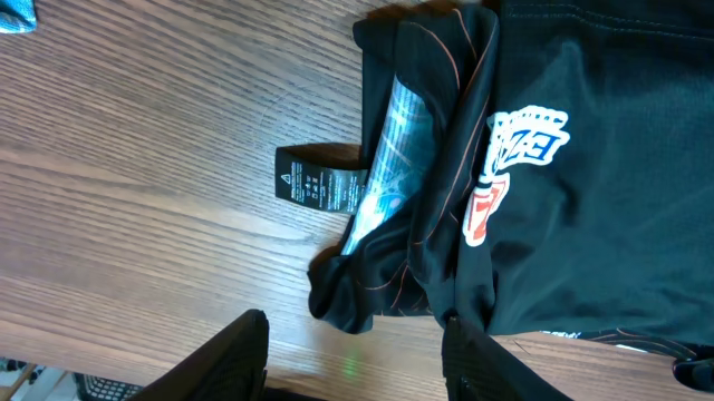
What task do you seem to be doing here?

I seem to be handling or folding a dark garment on a wooden surface.

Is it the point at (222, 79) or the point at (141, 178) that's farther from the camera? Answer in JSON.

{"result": "point at (141, 178)"}

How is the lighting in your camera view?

Fairly bright, with some glare

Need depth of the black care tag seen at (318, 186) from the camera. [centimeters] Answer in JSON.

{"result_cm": 17.6}

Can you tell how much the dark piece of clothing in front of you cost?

No, I can't tell its price from this photo.

